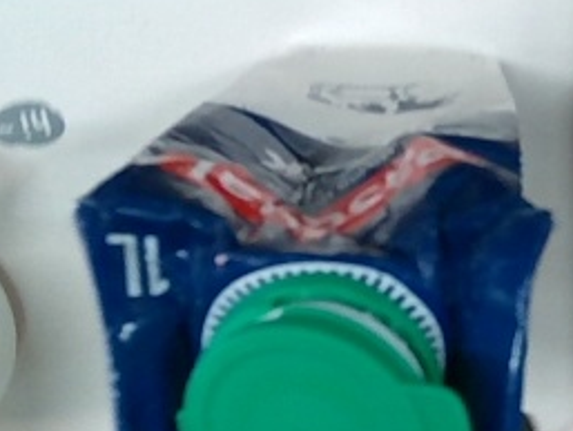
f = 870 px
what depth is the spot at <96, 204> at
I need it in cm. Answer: 10.8 cm
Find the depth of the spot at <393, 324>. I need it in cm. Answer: 9.8 cm
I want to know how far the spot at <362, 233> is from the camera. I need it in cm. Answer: 10.5 cm
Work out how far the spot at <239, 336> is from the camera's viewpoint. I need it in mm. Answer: 99 mm
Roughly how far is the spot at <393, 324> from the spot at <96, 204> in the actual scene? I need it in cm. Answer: 3.9 cm
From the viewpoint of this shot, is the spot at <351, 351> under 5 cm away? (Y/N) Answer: N
